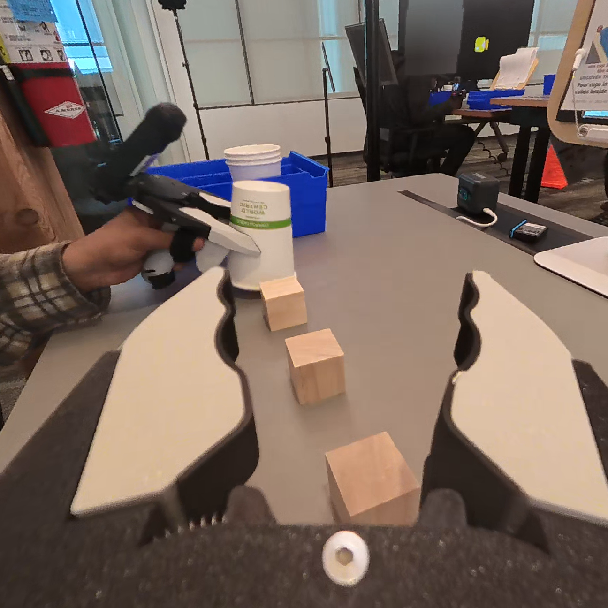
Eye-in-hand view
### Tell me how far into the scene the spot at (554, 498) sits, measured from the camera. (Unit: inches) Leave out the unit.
2.2

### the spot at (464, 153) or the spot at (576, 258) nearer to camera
spot at (576, 258)

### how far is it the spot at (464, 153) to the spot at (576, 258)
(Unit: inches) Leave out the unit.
100.2

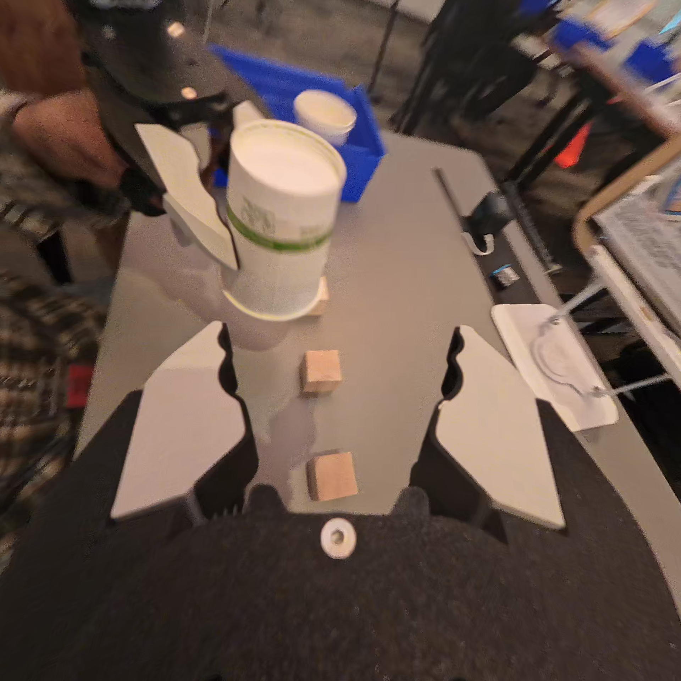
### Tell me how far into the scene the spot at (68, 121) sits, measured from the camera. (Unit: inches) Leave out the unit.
7.6

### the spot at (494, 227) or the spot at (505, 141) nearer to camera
spot at (494, 227)

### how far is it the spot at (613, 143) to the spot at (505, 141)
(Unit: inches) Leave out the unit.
38.4

